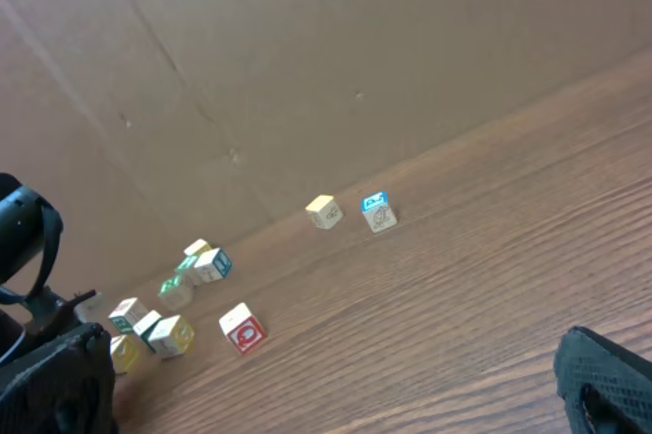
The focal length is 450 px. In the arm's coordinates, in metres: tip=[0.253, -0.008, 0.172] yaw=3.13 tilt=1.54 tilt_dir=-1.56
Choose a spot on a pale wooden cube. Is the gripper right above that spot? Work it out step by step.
Pale wooden cube: at (172, 335)
Where the gripper would land: below the picture
Offset right in the picture ≈ -0.288 m
Offset up in the picture ≈ 0.276 m
Picture right, in the arm's axes = (cos(yaw), sin(yaw)) = (cos(3.13), sin(3.13)) = (-1.000, 0.012)
Picture up, in the arm's axes = (-sin(yaw), cos(yaw)) = (-0.012, -1.000)
Move = offset right × picture right + offset up × picture up = -0.288 × (-1.000, 0.012) + 0.276 × (-0.012, -1.000) = (0.285, -0.279) m
New position = tip + move = (0.253, -0.008) + (0.285, -0.279) = (0.538, -0.287) m
Length of the move = √(0.285² + (-0.279)²) = 0.399 m
Lined up (within 0.02 m)? 0.399 ≥ 0.02, so no
